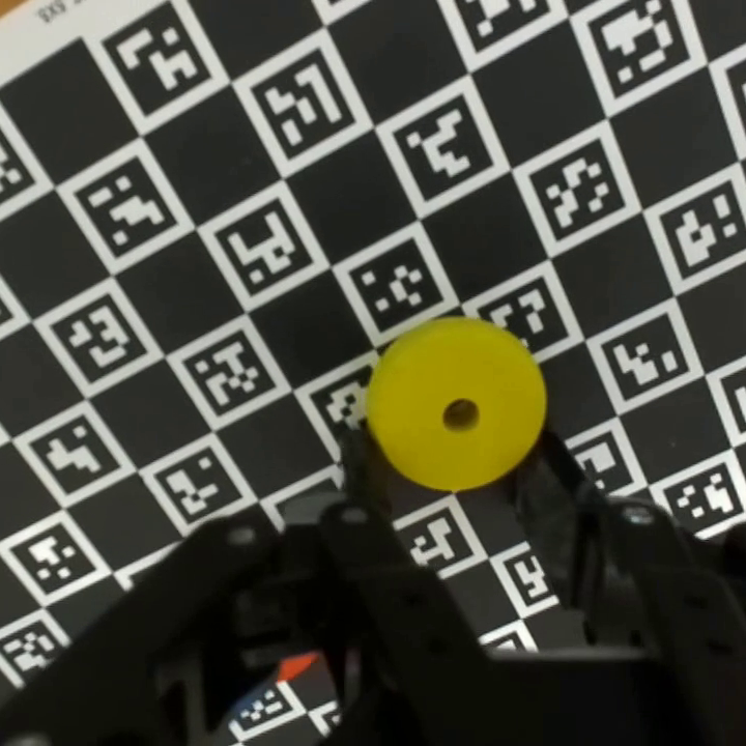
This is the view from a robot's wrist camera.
> Check whether the yellow circle located at 456,392 measures more than 2 centimeters from side to side. Return JSON.
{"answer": true}
> Quick one: depth of the black-and-white checker board located at 23,324? (Unit: cm) Return JSON.
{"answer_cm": 15.8}
